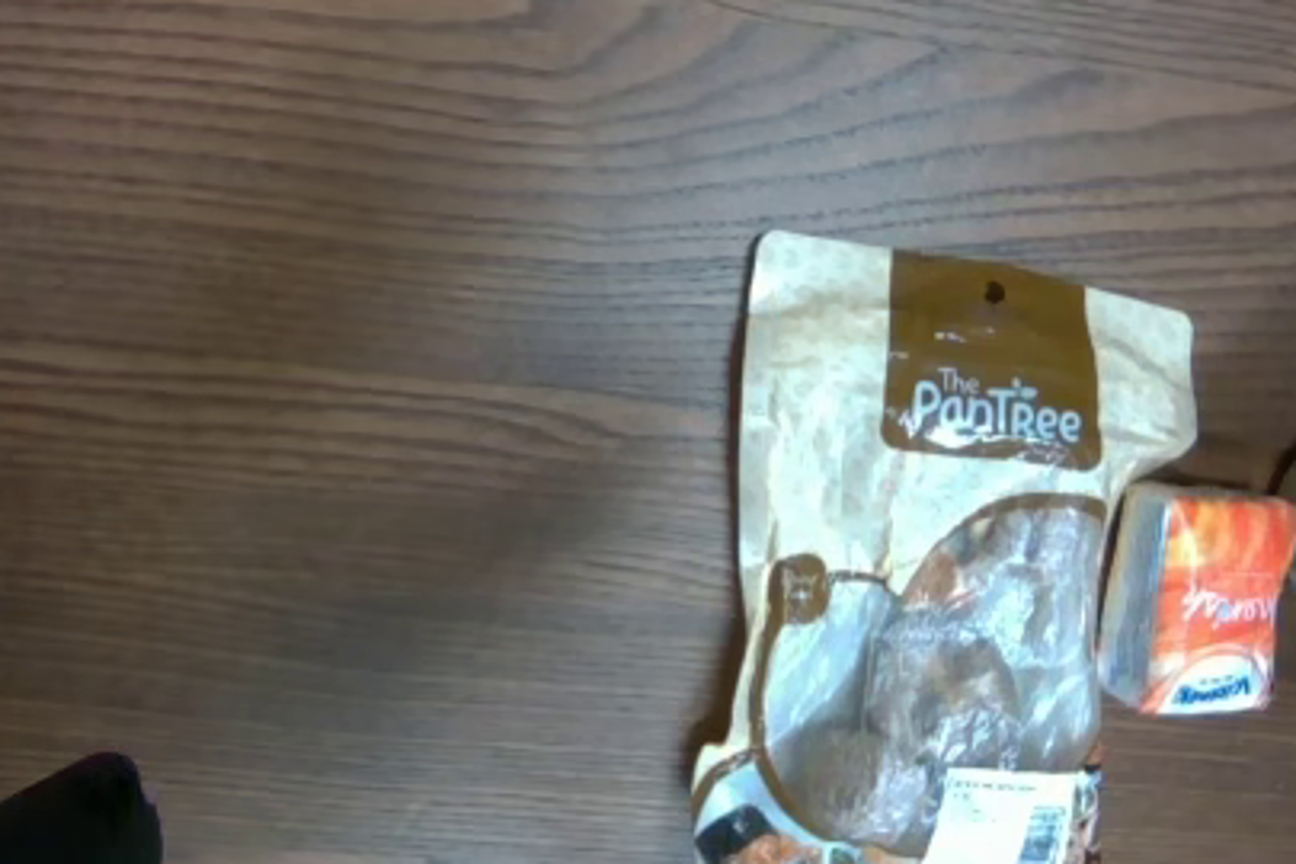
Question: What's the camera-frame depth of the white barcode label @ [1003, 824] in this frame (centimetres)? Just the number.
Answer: 33.6

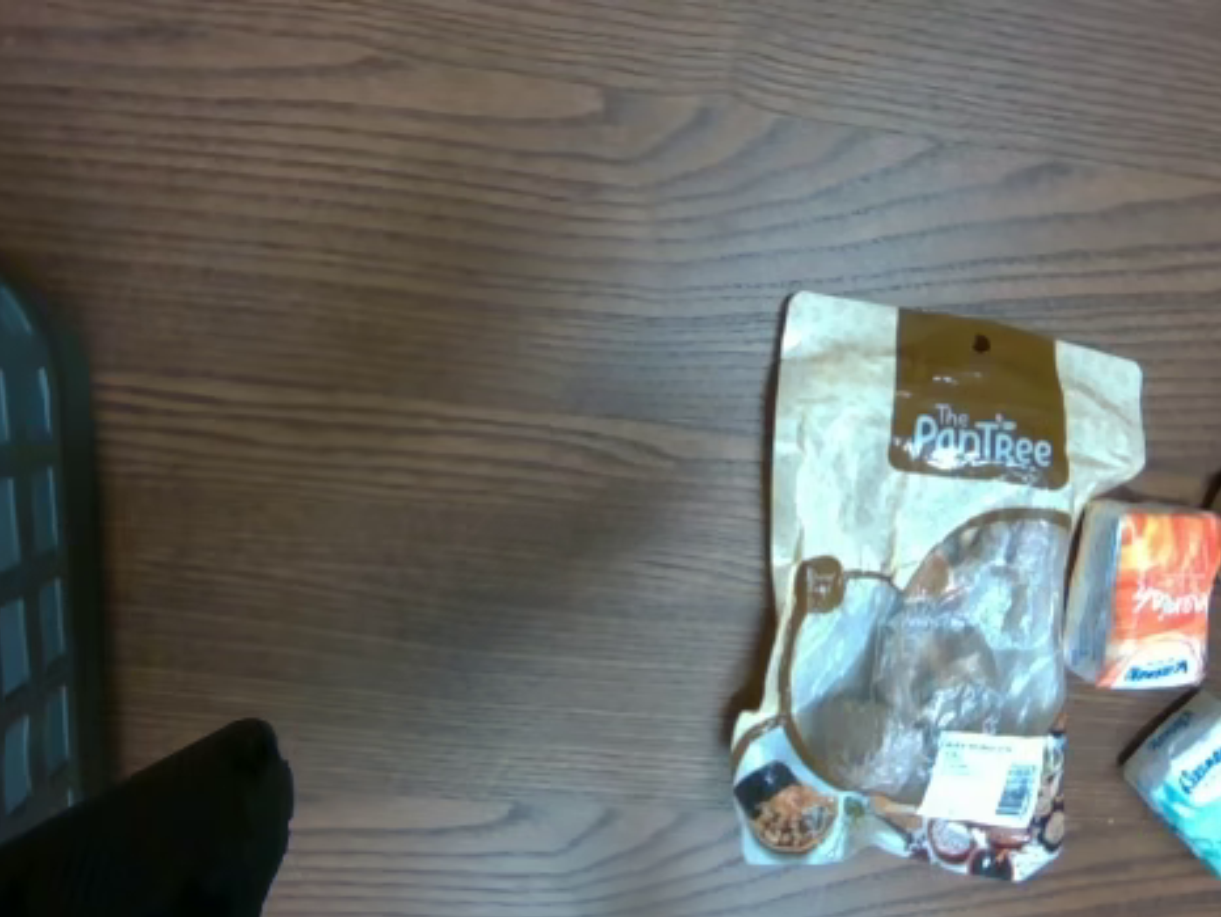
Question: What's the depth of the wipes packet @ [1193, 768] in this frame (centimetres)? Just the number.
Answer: 35.6

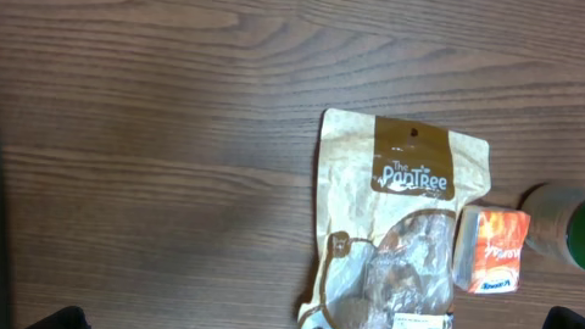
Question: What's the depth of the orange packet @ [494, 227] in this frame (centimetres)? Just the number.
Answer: 33.4

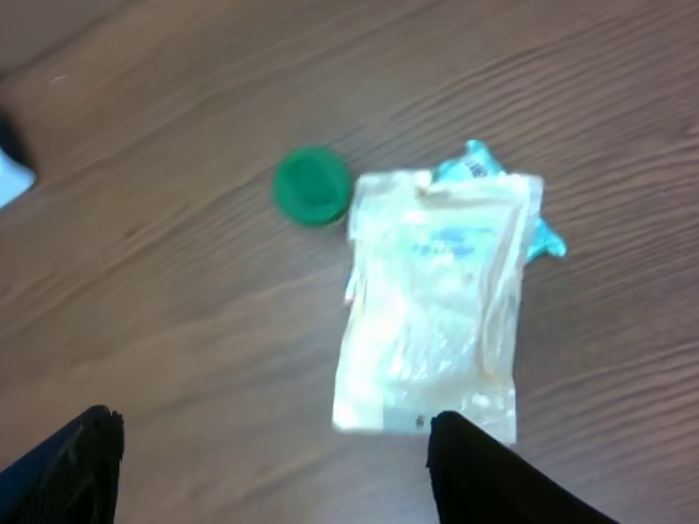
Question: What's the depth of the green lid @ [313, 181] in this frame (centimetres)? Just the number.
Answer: 39.1

